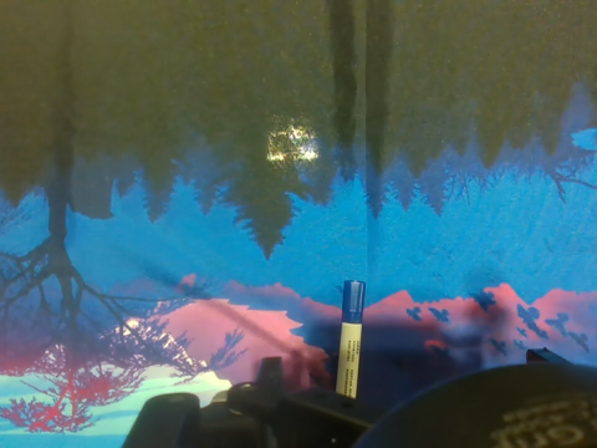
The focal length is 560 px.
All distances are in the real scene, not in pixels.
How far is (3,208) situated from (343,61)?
0.280m

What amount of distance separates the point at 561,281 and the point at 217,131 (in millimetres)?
284

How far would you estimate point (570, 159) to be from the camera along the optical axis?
1.386 ft

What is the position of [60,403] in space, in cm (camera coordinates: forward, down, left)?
(43.2, 13.7, 18.1)

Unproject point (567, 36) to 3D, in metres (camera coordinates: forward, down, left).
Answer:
(0.420, -0.140, -0.201)

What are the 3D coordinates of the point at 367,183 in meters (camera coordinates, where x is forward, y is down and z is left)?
(0.424, -0.031, -0.052)

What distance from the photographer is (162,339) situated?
0.430m

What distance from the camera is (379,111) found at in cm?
42.3

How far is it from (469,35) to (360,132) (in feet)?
0.357

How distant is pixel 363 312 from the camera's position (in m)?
0.426

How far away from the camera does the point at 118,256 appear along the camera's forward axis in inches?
16.86

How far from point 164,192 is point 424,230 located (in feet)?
0.654

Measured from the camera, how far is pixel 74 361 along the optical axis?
43.2 cm

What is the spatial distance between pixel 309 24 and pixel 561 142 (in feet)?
0.686

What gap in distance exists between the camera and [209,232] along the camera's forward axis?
0.428 meters

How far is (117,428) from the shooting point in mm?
432

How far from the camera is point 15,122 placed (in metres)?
0.429

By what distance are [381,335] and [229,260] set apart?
0.129 m
